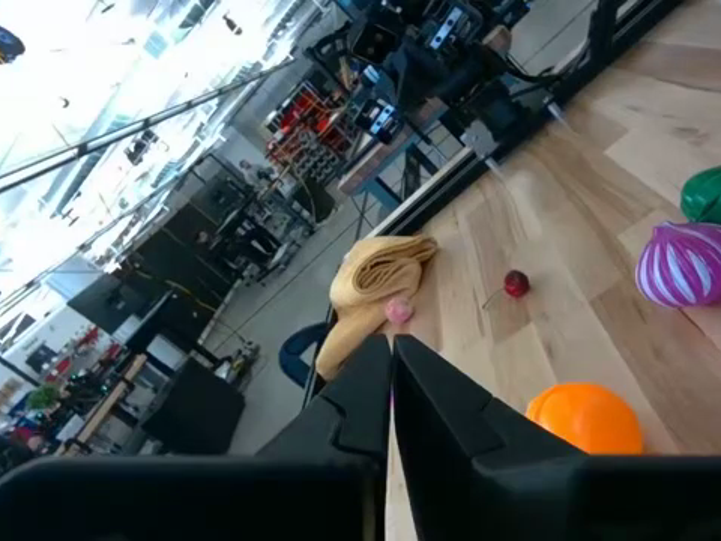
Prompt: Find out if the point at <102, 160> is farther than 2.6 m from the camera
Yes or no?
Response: yes

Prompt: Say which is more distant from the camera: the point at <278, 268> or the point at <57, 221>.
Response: point at <278, 268>

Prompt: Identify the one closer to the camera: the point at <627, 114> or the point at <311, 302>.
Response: point at <627, 114>

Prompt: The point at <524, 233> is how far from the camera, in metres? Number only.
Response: 0.49

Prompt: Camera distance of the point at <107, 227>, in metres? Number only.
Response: 4.74

